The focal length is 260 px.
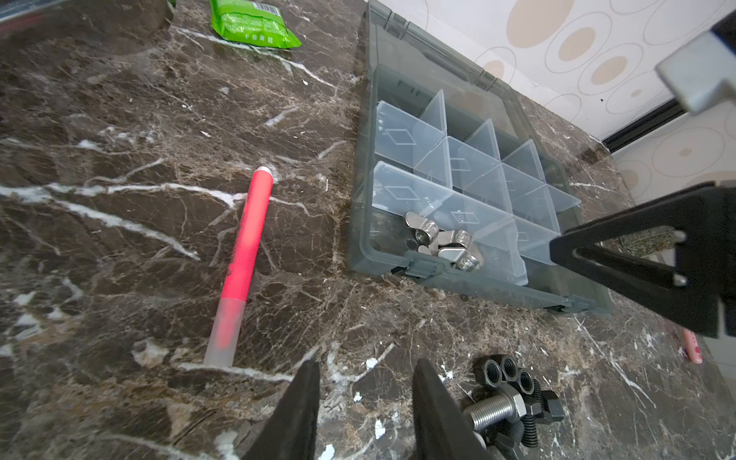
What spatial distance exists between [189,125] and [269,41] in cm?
12.9

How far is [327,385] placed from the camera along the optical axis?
178 millimetres

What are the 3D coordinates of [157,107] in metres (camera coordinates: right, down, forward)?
(-0.161, -0.088, 0.200)

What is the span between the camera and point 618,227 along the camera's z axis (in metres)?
0.154

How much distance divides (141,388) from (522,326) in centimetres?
32.3

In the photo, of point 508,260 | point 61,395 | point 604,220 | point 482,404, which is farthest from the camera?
point 508,260

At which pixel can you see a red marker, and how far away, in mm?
[246,255], 175 mm

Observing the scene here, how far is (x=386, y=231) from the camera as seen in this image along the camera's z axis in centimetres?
24.8

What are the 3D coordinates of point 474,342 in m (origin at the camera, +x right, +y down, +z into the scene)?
(0.103, 0.101, 0.245)

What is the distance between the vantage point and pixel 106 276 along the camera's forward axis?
150mm

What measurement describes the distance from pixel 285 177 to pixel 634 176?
86.3cm

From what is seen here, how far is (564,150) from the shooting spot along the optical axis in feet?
1.712

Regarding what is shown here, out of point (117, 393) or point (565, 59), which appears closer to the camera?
point (117, 393)

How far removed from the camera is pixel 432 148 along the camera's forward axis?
0.264 meters

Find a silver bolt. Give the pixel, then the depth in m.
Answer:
[493,410], 0.208 m

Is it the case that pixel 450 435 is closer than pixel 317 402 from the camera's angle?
Yes

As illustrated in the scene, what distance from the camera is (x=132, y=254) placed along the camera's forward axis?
0.522 feet

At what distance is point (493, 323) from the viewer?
10.39 inches

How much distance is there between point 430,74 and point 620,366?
45.2 cm
